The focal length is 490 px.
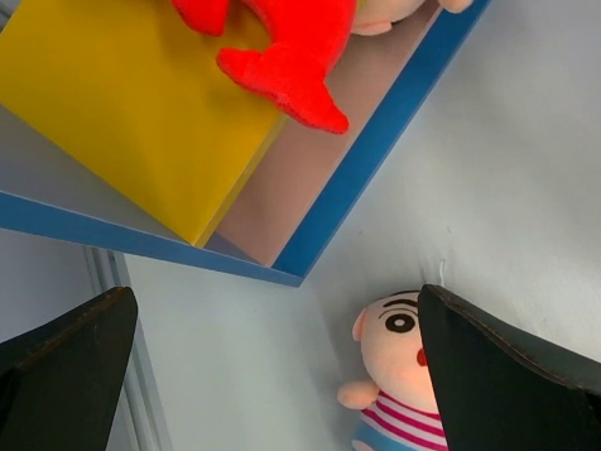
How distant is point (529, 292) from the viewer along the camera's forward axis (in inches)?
18.48

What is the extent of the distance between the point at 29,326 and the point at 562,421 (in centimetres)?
53.2

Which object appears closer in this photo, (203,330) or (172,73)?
(172,73)

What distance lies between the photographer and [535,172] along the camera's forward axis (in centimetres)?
48.6

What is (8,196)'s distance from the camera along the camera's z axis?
14.0cm

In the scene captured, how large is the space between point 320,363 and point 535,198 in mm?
264

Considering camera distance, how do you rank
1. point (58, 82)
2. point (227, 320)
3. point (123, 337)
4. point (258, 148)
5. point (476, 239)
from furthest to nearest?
1. point (227, 320)
2. point (476, 239)
3. point (58, 82)
4. point (258, 148)
5. point (123, 337)

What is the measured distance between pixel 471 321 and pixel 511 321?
0.398 meters

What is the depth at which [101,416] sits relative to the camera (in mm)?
119

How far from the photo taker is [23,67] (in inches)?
11.96

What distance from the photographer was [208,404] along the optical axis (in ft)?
1.714

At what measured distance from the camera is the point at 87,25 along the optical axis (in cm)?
29.6

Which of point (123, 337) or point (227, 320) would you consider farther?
point (227, 320)

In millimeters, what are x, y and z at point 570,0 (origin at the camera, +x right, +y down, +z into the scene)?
(268, -224, 508)

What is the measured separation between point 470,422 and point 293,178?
298 mm

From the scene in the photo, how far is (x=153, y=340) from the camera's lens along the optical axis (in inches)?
21.64

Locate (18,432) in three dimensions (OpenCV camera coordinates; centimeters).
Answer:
(-4.9, 3.6, 8.1)

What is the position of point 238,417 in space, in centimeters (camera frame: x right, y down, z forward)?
(-6.6, 20.3, 51.3)

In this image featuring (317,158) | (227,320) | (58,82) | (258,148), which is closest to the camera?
(258,148)

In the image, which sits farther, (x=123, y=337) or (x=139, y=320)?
(x=139, y=320)

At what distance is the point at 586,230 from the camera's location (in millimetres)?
467

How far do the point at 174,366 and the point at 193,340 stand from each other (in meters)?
0.037

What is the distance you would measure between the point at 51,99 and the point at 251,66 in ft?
0.498
